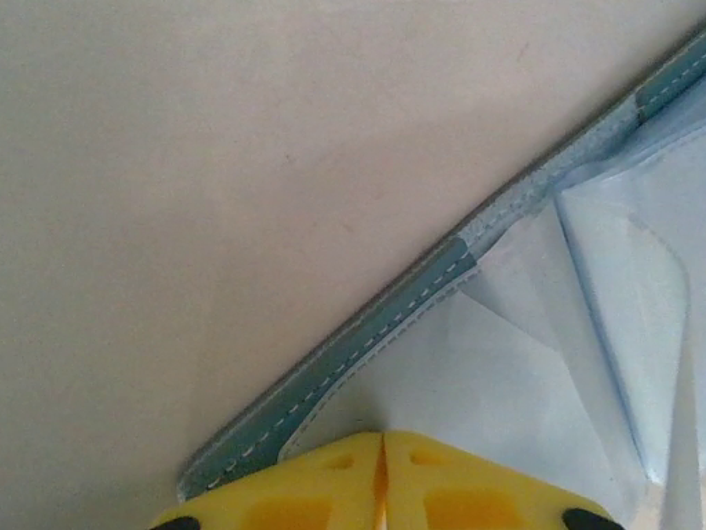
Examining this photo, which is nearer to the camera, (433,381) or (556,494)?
(556,494)

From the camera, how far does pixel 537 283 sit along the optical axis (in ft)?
0.333

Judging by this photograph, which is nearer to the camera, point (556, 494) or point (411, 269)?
point (556, 494)

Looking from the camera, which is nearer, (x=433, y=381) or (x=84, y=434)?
(x=84, y=434)

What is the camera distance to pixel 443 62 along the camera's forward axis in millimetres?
80

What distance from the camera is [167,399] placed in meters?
0.076

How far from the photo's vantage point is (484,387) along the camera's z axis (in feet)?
0.340

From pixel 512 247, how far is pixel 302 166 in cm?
4.3

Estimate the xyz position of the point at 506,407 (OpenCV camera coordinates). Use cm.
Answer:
(3.1, 2.9, 10.8)

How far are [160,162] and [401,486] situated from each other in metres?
0.051

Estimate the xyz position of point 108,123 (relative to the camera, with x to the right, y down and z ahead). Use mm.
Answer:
(-28, -16, 62)

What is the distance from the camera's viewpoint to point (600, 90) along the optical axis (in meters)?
0.098

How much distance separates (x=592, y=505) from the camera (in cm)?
6.6

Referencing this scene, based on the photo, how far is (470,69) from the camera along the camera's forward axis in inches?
3.27

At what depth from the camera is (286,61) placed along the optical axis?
0.069 m

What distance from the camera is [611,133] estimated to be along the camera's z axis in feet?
0.323

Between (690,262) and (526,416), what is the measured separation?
1.82 inches

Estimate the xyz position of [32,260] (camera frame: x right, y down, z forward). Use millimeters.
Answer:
(-37, -1, 63)

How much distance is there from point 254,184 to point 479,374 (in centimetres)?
5.7
